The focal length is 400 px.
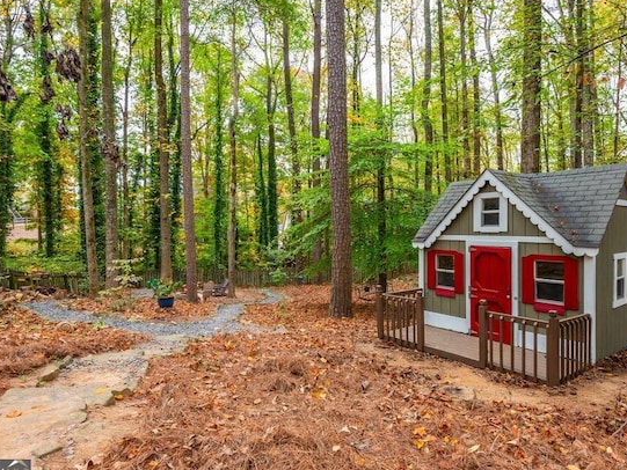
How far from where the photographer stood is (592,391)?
18.8ft

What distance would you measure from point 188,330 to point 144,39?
1666 centimetres

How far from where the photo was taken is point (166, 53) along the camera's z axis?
23971 mm

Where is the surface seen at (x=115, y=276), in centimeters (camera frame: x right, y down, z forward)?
(-667, 139, 1368)

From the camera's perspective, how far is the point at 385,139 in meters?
11.6

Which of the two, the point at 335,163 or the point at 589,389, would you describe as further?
the point at 335,163

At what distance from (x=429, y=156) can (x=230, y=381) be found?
397 inches

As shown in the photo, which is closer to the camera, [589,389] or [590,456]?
[590,456]

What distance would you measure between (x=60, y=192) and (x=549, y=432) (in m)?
24.7

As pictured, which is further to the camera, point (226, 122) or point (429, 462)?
point (226, 122)

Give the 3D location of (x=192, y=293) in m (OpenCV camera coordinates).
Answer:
(-3.96, 1.94, 13.29)

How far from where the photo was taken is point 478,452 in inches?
143

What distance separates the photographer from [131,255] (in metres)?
21.8

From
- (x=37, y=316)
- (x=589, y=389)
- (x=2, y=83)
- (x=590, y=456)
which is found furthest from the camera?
(x=37, y=316)

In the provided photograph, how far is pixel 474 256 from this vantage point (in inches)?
315

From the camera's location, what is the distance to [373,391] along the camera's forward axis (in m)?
5.20

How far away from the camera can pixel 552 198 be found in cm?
751

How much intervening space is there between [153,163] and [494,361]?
19.4 metres

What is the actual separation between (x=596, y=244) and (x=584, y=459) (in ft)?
12.0

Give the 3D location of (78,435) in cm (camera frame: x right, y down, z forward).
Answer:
(-201, 172, 348)

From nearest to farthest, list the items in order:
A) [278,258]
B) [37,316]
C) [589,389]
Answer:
[589,389] < [37,316] < [278,258]

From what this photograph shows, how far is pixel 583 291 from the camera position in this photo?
646 cm

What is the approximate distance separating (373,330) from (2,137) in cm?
1889
